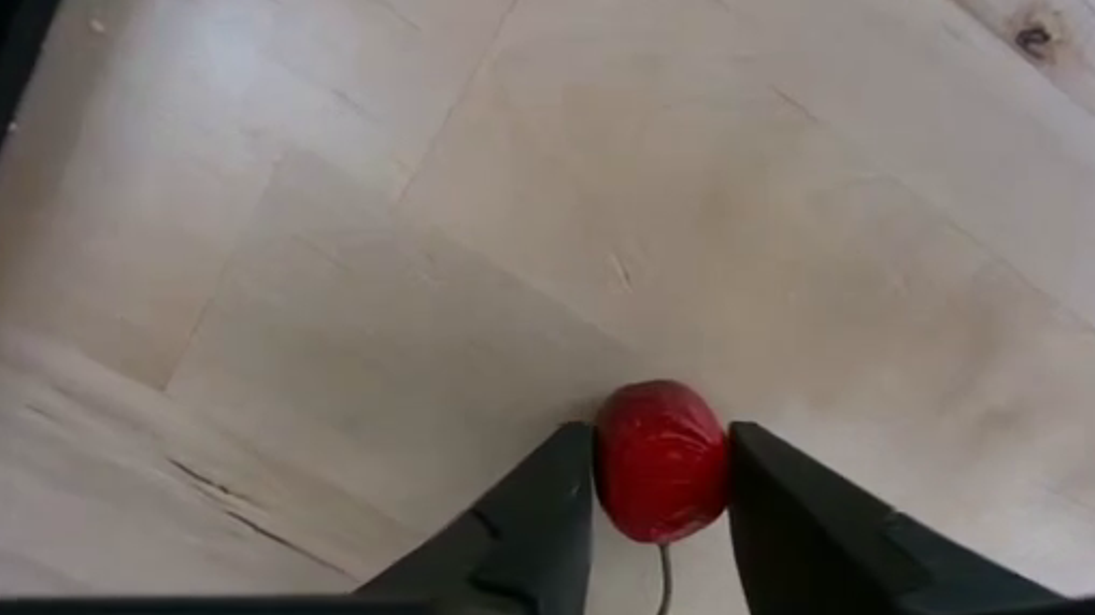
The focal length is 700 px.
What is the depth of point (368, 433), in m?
0.115
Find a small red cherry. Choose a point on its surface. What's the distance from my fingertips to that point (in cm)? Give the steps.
Where the fingertips would meet: pixel (671, 459), depth: about 11.0 cm
Small red cherry: pixel (661, 461), depth: about 10.0 cm
Ahead = object depth - fingertip depth = 10.0 - 11.0 = -1.0 cm
Right of the fingertips: about -0.2 cm
Down from the fingertips: about -0.1 cm
Straight-line distance = sqrt(ahead^2 + right^2 + down^2) = sqrt((-1.0)^2 + (-0.2)^2 + (-0.1)^2) = 1.0 cm
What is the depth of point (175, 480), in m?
0.116
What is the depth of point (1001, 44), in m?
0.101
